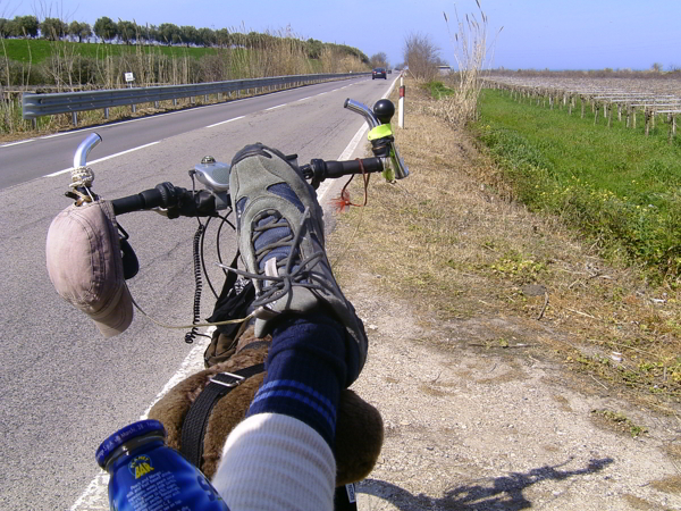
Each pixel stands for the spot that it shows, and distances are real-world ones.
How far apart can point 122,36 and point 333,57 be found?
134 feet

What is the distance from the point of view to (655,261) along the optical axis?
639 cm

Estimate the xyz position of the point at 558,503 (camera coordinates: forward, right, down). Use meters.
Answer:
(2.34, 0.83, 0.94)

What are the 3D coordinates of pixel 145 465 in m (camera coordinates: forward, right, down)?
(0.69, -0.22, 0.23)

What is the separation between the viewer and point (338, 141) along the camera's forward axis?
12781mm

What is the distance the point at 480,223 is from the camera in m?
6.41

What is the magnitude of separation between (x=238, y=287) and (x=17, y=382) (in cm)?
202

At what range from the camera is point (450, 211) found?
676 centimetres

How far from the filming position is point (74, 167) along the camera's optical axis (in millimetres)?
1465

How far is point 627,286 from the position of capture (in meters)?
4.91

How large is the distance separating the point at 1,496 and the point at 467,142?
1255 centimetres

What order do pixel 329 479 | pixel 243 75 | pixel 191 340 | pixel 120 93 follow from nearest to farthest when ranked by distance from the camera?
pixel 329 479 → pixel 191 340 → pixel 120 93 → pixel 243 75

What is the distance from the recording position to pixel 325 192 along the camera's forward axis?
739 cm

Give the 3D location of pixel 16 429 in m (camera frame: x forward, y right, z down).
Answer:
(2.86, -1.51, 0.81)

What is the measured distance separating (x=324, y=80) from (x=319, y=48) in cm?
1624

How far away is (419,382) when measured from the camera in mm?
3219

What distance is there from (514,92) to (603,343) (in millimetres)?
43945

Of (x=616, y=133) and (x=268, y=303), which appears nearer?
(x=268, y=303)

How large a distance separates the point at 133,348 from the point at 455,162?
25.5 ft

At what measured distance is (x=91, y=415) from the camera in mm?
2969

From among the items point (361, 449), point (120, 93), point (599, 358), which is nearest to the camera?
point (361, 449)

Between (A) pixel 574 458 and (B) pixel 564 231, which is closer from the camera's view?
(A) pixel 574 458
